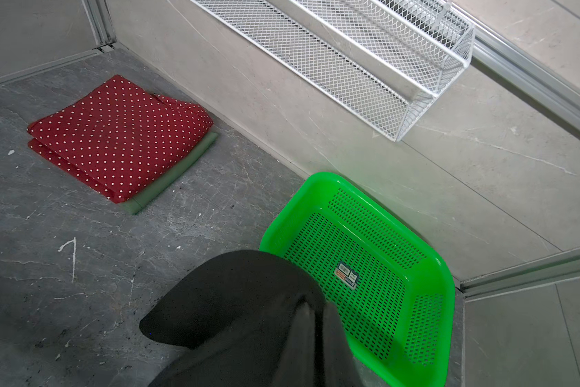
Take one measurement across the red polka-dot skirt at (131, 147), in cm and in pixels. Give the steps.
Physical size: about 19.5 cm
Edges: (90, 93), (155, 179)
Size in the image = sqrt((155 - 90)^2 + (179 - 93)^2) = 108 px
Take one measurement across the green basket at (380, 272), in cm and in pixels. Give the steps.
Physical size: about 36.7 cm
Edges: (282, 209), (449, 348)
Size in the image = sqrt((449 - 282)^2 + (348 - 209)^2) = 217 px
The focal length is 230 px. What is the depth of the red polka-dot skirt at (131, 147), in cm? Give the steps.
Depth = focal length * physical size / size in the image = 230 * 19.5 / 108 = 41.5 cm
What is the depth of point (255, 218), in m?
0.504
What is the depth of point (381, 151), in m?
0.485
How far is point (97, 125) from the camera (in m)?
0.410
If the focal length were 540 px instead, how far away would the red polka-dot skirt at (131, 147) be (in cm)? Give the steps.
Depth = focal length * physical size / size in the image = 540 * 19.5 / 108 = 97.5 cm
